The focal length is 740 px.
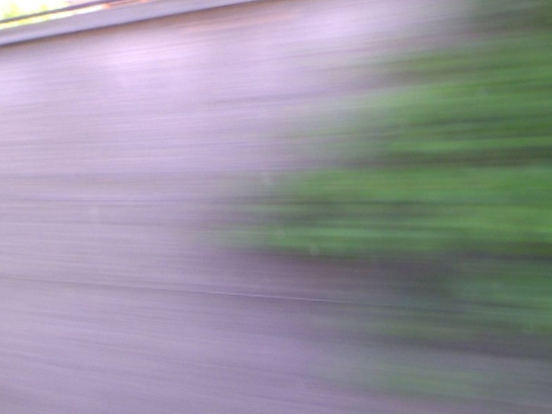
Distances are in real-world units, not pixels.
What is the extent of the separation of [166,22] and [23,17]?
35.2 inches

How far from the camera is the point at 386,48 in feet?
9.71

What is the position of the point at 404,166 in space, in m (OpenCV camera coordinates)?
(0.44, -0.13, 2.61)

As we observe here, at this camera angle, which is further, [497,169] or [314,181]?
[314,181]

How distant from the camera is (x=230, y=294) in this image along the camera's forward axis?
3.28 meters

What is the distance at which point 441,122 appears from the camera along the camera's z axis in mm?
2598

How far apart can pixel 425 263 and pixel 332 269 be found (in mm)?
391

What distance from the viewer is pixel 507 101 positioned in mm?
2395

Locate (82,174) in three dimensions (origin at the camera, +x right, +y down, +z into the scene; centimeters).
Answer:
(-97, -16, 364)

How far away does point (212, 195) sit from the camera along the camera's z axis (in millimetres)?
3338

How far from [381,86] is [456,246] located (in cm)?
66

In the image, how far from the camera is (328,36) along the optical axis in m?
3.05

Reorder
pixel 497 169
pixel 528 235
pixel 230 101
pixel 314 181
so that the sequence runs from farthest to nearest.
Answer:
pixel 230 101 → pixel 314 181 → pixel 497 169 → pixel 528 235

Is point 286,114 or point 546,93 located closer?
point 546,93

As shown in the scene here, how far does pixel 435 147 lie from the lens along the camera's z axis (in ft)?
8.43

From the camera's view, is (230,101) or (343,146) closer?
(343,146)

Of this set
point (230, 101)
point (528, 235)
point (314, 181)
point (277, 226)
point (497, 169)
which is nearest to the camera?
point (528, 235)

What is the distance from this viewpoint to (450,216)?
2.54 metres

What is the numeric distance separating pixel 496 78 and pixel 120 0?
5.97 feet

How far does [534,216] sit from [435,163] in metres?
0.44

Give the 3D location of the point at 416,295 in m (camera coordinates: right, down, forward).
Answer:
(0.52, 0.32, 2.84)

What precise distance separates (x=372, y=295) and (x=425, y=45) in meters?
0.94

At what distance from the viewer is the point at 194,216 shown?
3361 millimetres
